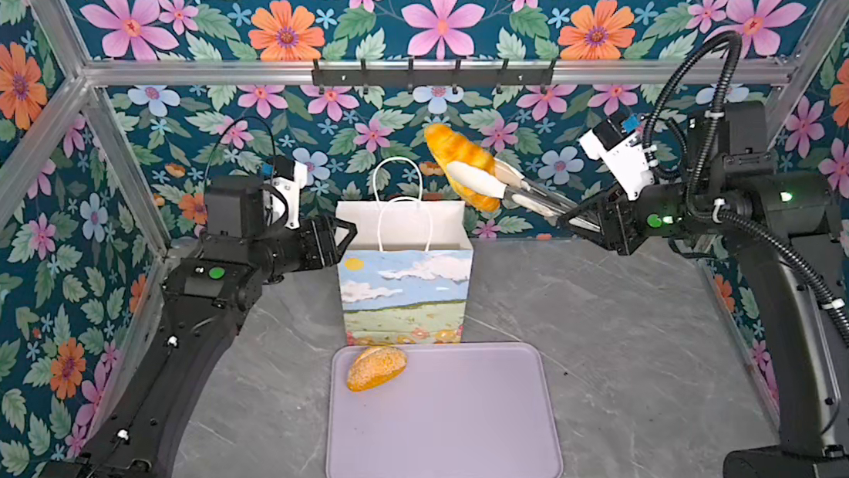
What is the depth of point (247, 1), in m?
0.864
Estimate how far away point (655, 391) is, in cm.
100.6
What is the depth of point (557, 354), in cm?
105.3
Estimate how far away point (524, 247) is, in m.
1.223
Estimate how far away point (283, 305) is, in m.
1.136
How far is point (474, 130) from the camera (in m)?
1.056
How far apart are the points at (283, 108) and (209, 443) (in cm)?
60.1
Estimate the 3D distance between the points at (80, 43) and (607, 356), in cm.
106.0
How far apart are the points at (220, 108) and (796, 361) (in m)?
0.939
